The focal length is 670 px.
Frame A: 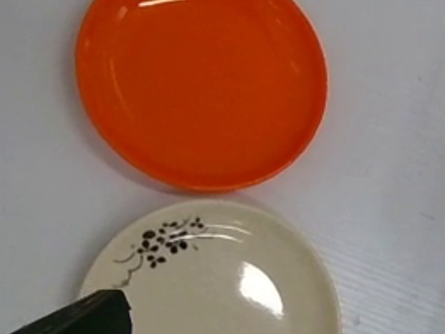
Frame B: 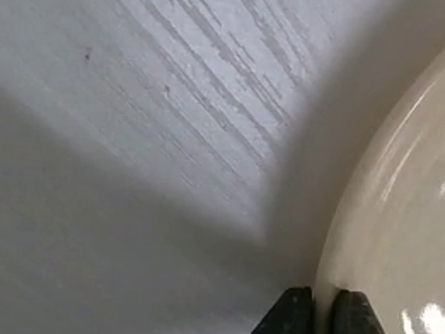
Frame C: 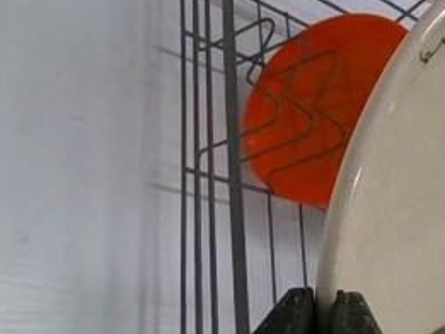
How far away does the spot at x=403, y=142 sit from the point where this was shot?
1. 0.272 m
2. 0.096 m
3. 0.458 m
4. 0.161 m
4
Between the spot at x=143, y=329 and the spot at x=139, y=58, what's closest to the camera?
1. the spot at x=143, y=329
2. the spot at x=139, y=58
1
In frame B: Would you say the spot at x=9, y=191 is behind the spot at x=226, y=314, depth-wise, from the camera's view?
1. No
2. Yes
1
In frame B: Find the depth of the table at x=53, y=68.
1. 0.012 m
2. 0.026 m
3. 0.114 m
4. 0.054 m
3
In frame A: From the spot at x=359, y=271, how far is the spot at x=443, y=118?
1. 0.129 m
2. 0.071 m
1
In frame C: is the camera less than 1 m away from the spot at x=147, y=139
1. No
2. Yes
2
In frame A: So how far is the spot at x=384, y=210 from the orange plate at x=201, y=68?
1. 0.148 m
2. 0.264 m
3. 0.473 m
1
